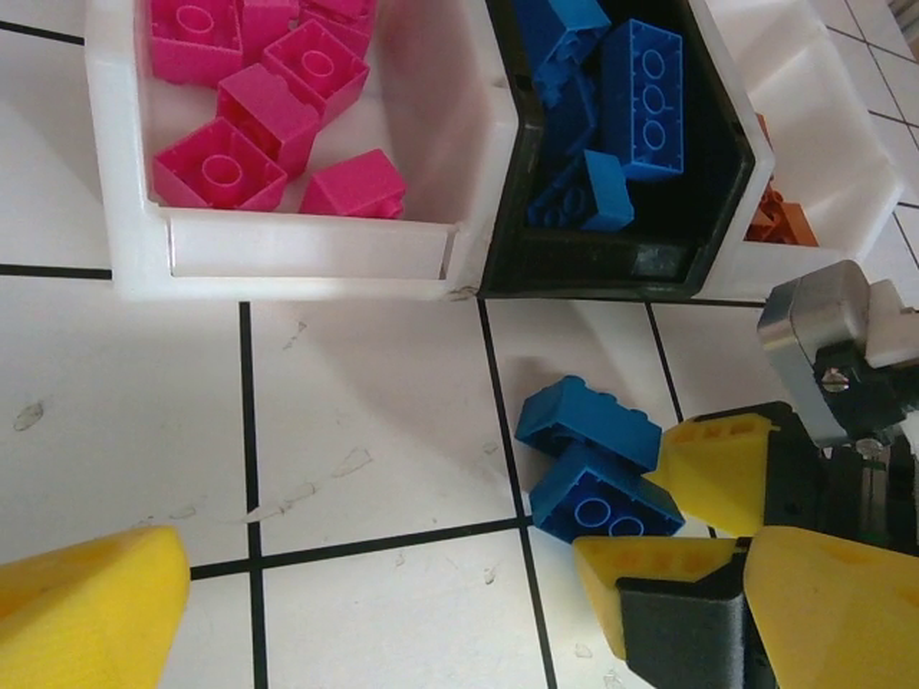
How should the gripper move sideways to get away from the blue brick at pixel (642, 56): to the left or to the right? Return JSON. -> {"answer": "left"}
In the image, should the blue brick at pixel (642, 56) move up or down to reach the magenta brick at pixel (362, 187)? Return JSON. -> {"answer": "down"}
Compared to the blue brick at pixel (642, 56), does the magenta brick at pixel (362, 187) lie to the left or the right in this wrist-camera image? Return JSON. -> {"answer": "left"}
